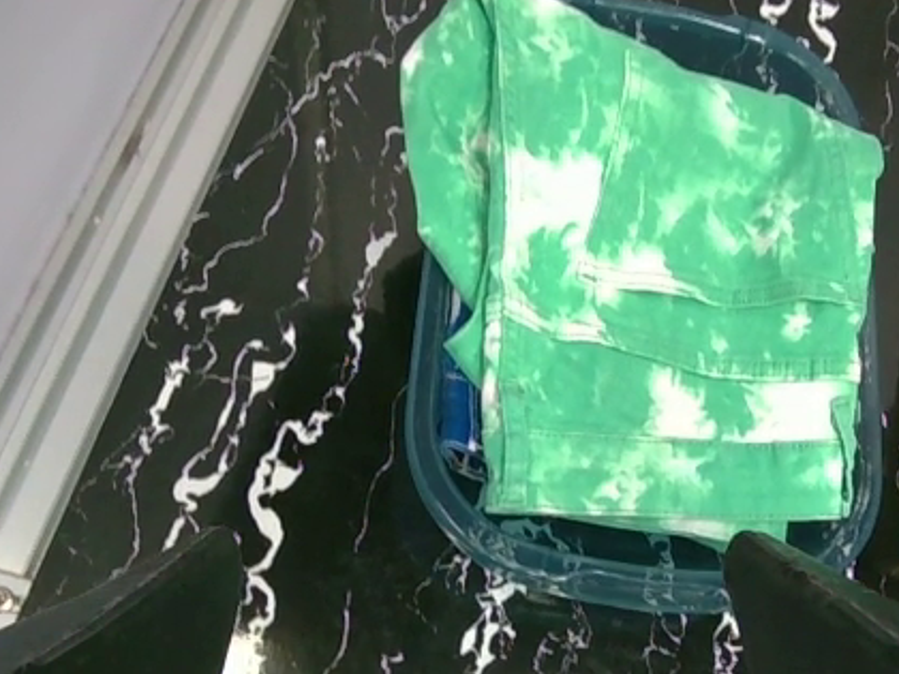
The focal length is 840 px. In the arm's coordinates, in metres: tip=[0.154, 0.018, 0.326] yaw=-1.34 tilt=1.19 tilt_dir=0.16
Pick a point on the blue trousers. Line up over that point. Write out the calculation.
Blue trousers: pixel (456, 411)
Where the gripper would land: (401, 650)
Offset right in the picture ≈ 0.019 m
Offset up in the picture ≈ 0.111 m
Picture right, in the arm's axes = (cos(yaw), sin(yaw)) = (cos(-1.34), sin(-1.34)) = (0.229, -0.973)
Picture up, in the arm's axes = (-sin(yaw), cos(yaw)) = (0.973, 0.229)
Move = offset right × picture right + offset up × picture up = 0.019 × (0.229, -0.973) + 0.111 × (0.973, 0.229) = (0.112, 0.007) m
New position = tip + move = (0.154, 0.018) + (0.112, 0.007) = (0.266, 0.025) m
Length of the move = √(0.112² + 0.007²) = 0.112 m
Already lined up (within 0.02 m)? 0.112 ≥ 0.02, so no
